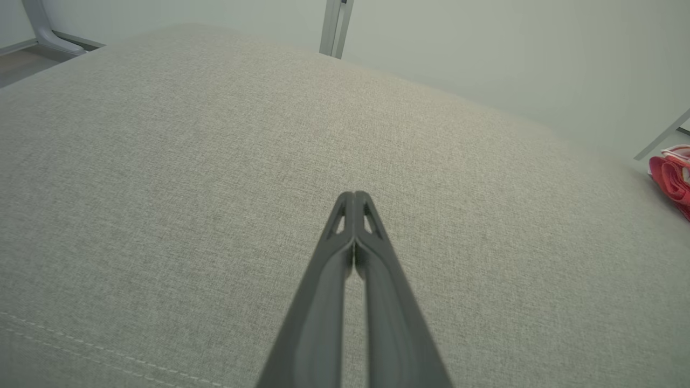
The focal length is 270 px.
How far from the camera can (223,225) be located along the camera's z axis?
0.604 feet

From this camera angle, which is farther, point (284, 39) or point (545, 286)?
point (284, 39)

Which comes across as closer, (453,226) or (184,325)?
(184,325)

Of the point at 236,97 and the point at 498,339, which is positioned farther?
the point at 236,97

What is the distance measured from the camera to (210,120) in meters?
0.242

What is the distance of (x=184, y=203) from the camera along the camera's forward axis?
0.188 meters

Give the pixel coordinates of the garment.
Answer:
(670,180)

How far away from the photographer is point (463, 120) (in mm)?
351

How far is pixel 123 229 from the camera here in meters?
0.171

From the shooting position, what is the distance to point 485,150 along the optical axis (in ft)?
0.991

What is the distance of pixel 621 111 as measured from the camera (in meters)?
0.662

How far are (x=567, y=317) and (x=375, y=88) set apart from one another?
0.318 m

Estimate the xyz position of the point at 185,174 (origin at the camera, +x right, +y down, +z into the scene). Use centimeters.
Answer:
(-12.2, -1.0, 20.2)

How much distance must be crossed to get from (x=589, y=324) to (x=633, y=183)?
304mm

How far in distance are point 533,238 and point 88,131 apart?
390mm

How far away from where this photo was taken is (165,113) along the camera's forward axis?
23.7cm

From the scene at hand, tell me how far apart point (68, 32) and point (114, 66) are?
2.830ft

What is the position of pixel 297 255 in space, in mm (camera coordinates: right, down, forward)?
(-32, 47, 182)
